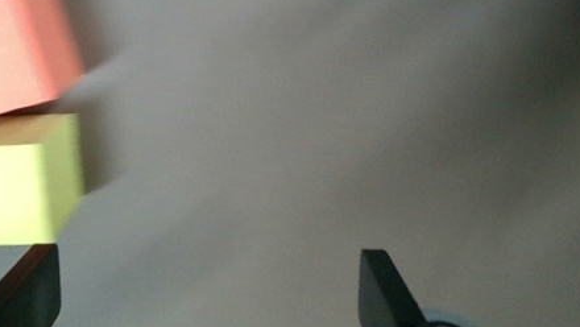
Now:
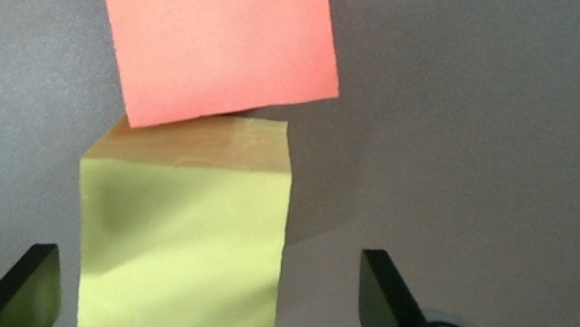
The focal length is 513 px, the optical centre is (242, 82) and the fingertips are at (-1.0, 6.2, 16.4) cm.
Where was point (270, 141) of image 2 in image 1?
[47, 126]
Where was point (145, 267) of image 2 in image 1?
out of view
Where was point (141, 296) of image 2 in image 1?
out of view
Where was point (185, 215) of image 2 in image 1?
out of view
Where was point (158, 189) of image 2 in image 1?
out of view
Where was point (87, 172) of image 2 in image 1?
out of view
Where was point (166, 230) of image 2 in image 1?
out of view
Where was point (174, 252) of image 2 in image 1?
out of view
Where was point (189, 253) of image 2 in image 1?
out of view
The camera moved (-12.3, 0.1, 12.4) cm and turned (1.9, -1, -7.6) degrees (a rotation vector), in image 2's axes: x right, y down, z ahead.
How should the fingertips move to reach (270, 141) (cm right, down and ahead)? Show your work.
Match in image 1: (47, 126)
Lens distortion: small
Without the rotation = (47, 126) rotated by (-1.9, 1, 7.6) degrees = (51, 117)
Parallax in x = 51 - 270 = -219 px
Pixels from centre = 51 - 242 = -191 px
Depth = (focal length · move right - pixels from centre · move ahead) / parallax = (513 · (-12.3) - (-191) · 12.4) / (-219) = (-6309.9 - (-2368.4)) / (-219) = -3941.5 / (-219) = 18.0 cm
Right of the camera = (x - centre x) · depth / focal length = (270 - 242) · 18.0 / 513 = 1.0 cm
Down from the camera = (y - centre y) · depth / focal length = (141 - 82) · 18.0 / 513 = 2.1 cm
Offset = (right, down, depth) - fingertips = (1.0, 2.1, 18.0) - (-1.0, 6.2, 16.4) = (2.0, -4.1, 1.6) cm
Would closing now pinch that exact spot? no
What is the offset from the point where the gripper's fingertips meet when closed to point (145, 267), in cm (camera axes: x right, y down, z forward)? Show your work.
Match in image 1: out of view, so can't triangulate
Depth by eye ≈ 15.9 cm
Right of the camera = (x - centre x) · depth / focal length = (145 - 242) · 15.9 / 513 = -3.0 cm
Down from the camera = (y - centre y) · depth / focal length = (267 - 82) · 15.9 / 513 = 5.7 cm
Offset = (right, down, depth) - fingertips = (-3.0, 5.7, 15.9) - (-1.0, 6.2, 16.4) = (-2.0, -0.5, -0.5) cm
Would closing now pinch that exact spot? yes
